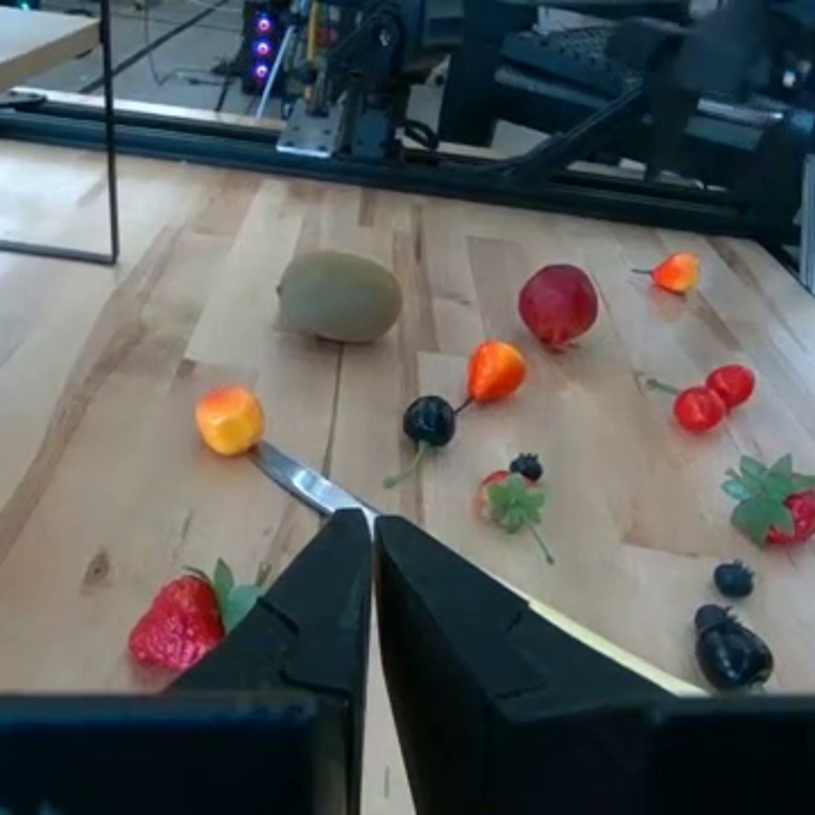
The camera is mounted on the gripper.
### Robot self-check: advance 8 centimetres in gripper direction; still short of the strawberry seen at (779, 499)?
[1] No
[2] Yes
[2] Yes

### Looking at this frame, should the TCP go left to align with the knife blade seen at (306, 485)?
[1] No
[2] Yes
[2] Yes

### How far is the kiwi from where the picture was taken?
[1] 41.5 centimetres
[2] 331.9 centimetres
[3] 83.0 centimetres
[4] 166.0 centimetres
[1] 41.5 centimetres

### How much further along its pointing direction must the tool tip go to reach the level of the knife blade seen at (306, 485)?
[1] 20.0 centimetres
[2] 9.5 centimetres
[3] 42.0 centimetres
[1] 20.0 centimetres

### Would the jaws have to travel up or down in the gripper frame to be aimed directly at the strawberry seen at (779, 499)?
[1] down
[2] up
[1] down

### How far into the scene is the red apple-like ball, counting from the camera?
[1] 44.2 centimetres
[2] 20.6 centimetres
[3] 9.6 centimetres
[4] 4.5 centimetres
[1] 44.2 centimetres

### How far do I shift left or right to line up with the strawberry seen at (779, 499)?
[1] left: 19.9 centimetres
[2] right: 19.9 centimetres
[2] right: 19.9 centimetres

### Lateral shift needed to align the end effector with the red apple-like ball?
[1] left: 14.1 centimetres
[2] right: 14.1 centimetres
[2] right: 14.1 centimetres

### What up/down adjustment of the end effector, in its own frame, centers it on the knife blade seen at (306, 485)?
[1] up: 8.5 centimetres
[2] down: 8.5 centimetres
[2] down: 8.5 centimetres

